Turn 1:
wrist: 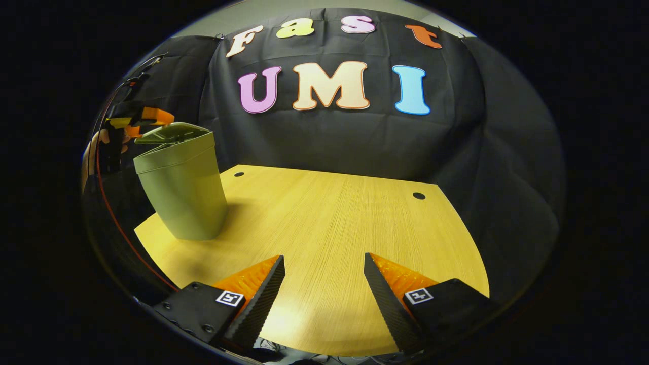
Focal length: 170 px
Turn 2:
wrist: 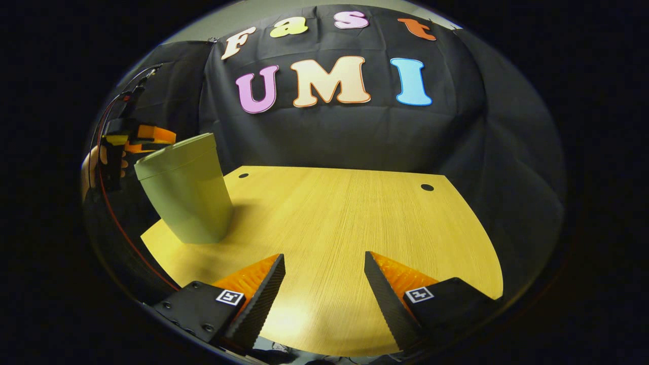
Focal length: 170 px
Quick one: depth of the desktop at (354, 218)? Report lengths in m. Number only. 0.400
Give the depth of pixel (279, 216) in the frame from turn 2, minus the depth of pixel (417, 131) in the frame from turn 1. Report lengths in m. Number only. -0.117
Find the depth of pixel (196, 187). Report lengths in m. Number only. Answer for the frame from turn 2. 0.270
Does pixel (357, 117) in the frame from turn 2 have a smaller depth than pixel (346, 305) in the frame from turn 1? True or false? False
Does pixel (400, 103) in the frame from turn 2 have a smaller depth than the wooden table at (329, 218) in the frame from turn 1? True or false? False
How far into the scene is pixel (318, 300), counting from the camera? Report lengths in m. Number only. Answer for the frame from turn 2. 0.214
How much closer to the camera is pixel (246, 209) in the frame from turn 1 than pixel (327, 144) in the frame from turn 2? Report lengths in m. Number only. 0.232
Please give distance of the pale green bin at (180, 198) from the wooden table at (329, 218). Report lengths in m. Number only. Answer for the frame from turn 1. 0.365
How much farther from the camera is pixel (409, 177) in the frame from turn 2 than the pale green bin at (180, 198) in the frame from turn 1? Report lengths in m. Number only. 0.333
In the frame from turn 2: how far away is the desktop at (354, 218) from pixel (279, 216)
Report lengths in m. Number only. 0.192
